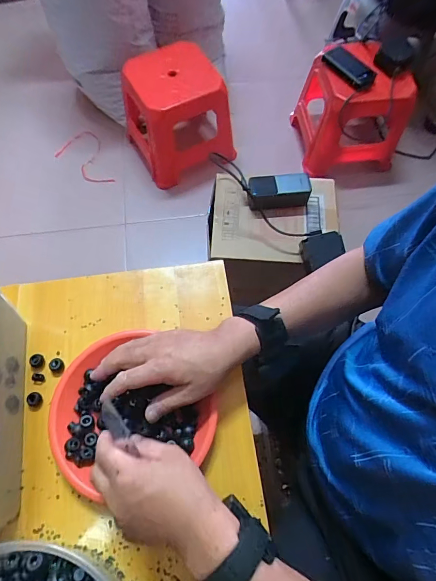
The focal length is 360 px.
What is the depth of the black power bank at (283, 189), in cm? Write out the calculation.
Opposite edges: (248, 196), (311, 191)
Actual size ≈ 13.8 cm
Size in pixels = √((311 - 248)² + (196 - 191)²) = 63 px
Depth = focal length × actual size / size in pixels = 360 × 13.8 / 63 = 78.9 cm
